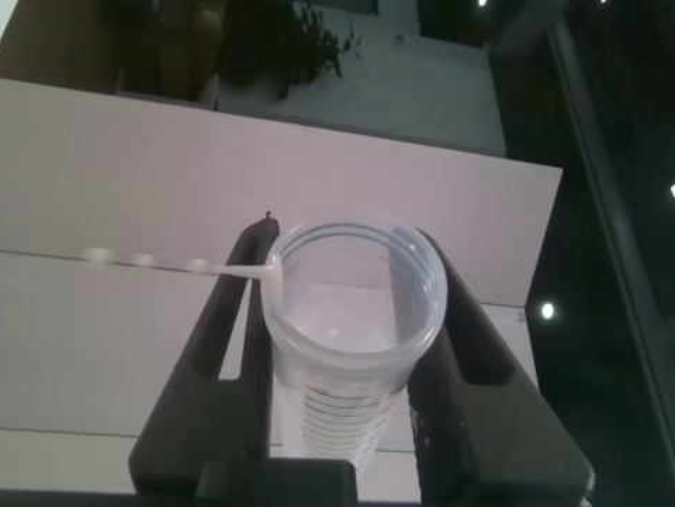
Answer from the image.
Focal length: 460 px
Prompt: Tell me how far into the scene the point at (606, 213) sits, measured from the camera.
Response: 132.5 in

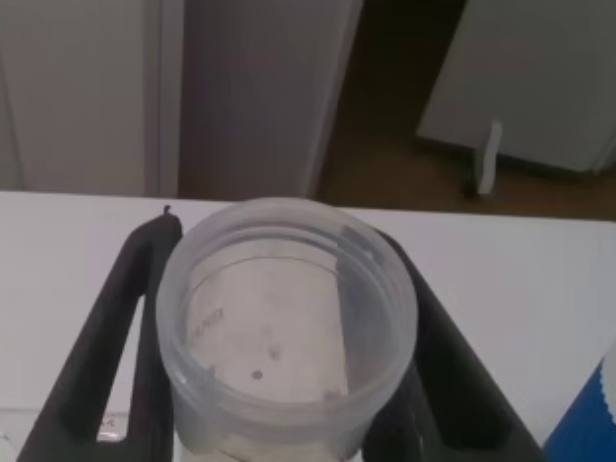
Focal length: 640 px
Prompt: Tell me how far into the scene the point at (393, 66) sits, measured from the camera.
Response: 72.6 in

